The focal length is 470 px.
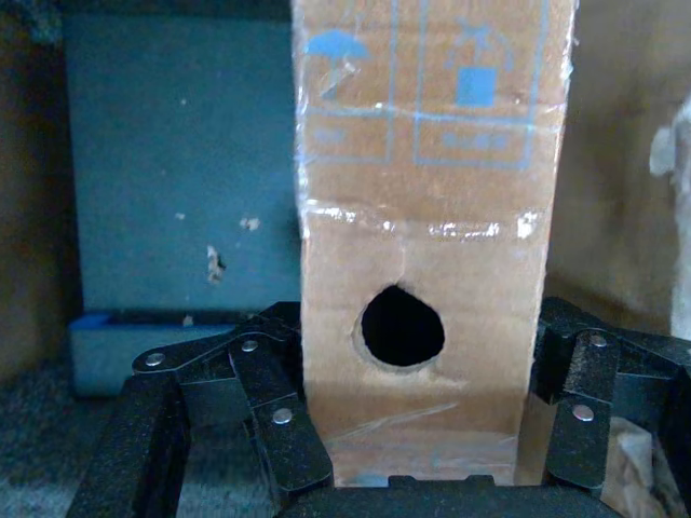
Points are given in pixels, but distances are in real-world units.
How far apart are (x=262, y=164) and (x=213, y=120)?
0.039m

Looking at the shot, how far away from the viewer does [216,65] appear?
285mm

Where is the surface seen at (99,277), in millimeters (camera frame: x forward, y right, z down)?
(317, -158, 12)

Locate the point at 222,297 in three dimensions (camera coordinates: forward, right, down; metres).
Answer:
(0.316, -0.079, 0.025)

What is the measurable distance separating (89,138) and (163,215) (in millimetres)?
62

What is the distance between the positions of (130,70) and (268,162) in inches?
3.72

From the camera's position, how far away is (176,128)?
29.4 centimetres

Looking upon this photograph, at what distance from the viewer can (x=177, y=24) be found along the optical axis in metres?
0.281

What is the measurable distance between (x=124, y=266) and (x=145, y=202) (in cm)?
4.5

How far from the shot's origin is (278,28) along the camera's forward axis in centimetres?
27.9

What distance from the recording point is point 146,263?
0.314m

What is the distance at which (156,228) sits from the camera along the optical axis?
30.8 centimetres

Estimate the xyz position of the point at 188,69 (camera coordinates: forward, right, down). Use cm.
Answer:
(28.6, -9.2, -11.2)

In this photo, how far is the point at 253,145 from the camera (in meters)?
0.294

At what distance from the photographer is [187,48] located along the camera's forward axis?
284mm

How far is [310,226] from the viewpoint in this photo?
0.326ft
